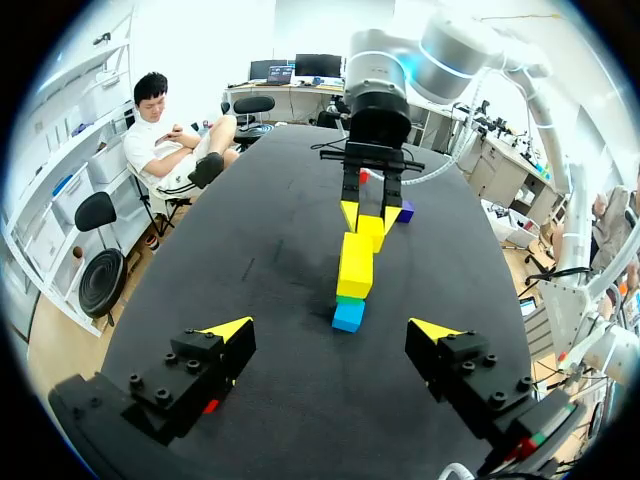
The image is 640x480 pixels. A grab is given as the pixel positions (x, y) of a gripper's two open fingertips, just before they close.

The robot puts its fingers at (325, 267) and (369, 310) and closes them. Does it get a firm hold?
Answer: Yes

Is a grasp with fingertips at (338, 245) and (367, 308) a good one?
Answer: Yes

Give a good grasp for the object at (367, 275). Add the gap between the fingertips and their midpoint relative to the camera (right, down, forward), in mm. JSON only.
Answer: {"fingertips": [[328, 269], [375, 277]], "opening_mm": 53, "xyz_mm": [25, 32, 231]}

